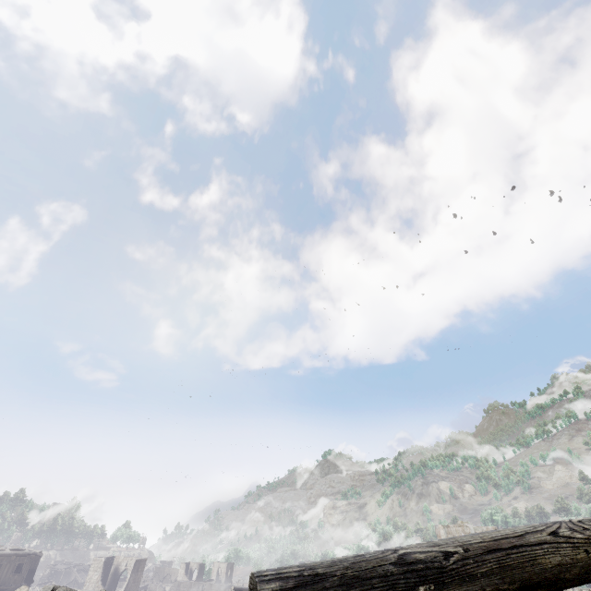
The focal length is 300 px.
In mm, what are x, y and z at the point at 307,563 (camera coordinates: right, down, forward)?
(92, 1984, 2186)

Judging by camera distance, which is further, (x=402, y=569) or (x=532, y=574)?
(x=532, y=574)

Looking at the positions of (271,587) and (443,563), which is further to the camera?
(443,563)

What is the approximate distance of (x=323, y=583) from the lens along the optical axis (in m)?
2.03

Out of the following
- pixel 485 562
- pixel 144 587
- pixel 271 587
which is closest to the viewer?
pixel 271 587

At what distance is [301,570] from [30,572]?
6153cm

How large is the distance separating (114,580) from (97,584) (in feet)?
18.3

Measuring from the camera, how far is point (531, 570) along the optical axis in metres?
2.45

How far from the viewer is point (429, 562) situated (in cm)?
230

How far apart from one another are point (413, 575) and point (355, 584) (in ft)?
1.54

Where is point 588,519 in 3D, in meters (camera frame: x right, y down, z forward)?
(3.01, 2.30, 3.04)

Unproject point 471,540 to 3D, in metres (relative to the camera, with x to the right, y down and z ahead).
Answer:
(1.53, 2.13, 2.56)

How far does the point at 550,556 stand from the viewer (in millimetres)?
2574

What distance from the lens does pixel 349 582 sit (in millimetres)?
2066

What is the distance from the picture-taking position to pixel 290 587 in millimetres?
1970

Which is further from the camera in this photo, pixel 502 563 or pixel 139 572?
pixel 139 572

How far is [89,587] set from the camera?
4428 cm

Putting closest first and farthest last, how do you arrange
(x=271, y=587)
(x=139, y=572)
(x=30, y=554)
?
(x=271, y=587), (x=30, y=554), (x=139, y=572)

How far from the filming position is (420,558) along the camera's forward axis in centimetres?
231

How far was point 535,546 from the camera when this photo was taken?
2.61 meters

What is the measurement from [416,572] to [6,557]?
57770mm

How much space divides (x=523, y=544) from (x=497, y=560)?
0.39m

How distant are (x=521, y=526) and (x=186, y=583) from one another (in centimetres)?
10220
